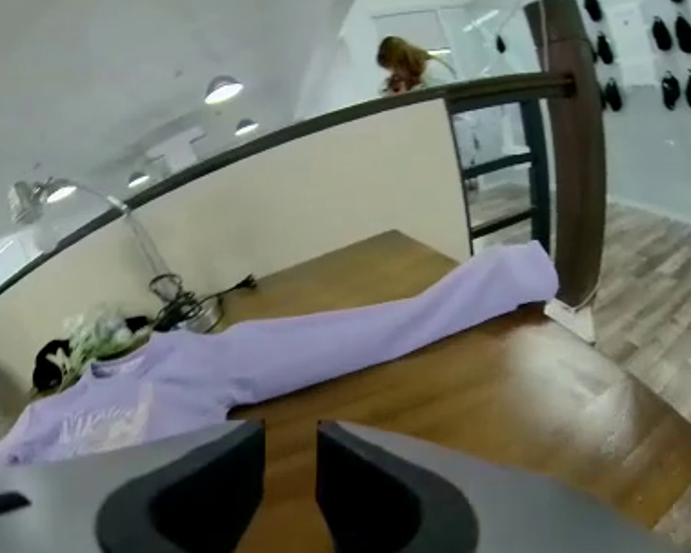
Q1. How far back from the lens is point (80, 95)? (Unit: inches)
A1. around 87.9 in

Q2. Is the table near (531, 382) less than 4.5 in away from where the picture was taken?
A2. no

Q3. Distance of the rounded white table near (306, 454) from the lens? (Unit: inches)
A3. I can't see the rounded white table here.

